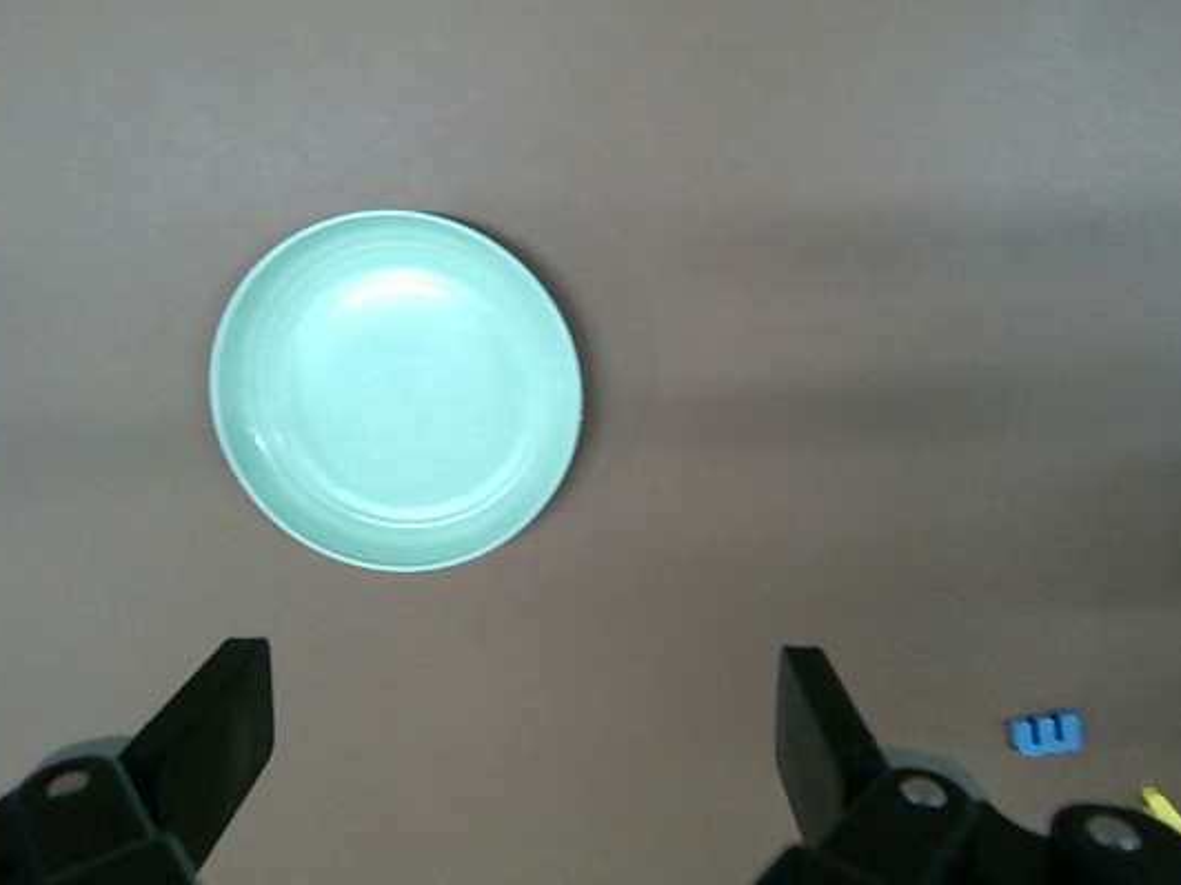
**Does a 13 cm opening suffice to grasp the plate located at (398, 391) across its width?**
no

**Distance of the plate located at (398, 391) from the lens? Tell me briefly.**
Roughly 48.3 cm.

